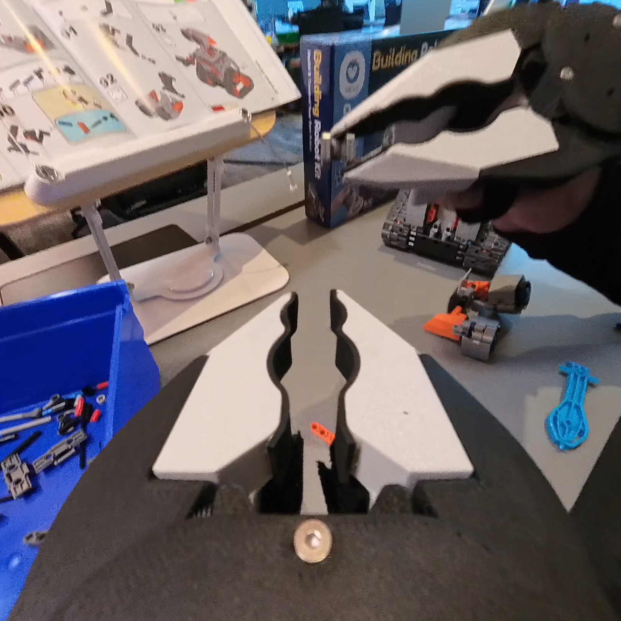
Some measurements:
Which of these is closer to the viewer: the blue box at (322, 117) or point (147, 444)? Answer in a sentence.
Of point (147, 444) and the blue box at (322, 117), the one nearer the lens is point (147, 444).
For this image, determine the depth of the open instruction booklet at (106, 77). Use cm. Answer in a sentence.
The camera sees the open instruction booklet at (106, 77) at a depth of 27.4 cm.
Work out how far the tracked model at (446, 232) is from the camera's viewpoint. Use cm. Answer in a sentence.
Along the camera's viewing axis, the tracked model at (446, 232) is 39.3 cm out.
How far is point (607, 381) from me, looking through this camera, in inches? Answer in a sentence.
Relative to the camera, point (607, 381) sits at a depth of 10.7 in.
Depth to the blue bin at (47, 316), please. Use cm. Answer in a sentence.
From where the picture was taken, the blue bin at (47, 316) is about 24.9 cm away.
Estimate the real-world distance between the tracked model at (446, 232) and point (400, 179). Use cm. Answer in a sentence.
From the tracked model at (446, 232) to point (400, 179) it is 27.0 cm.
